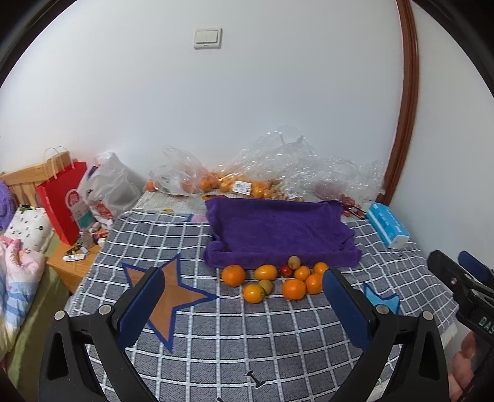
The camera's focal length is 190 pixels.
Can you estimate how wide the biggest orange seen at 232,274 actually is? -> 4.2 cm.
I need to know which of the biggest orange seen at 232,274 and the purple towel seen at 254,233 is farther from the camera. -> The purple towel.
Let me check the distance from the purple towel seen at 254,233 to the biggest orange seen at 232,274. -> 15.0 cm.
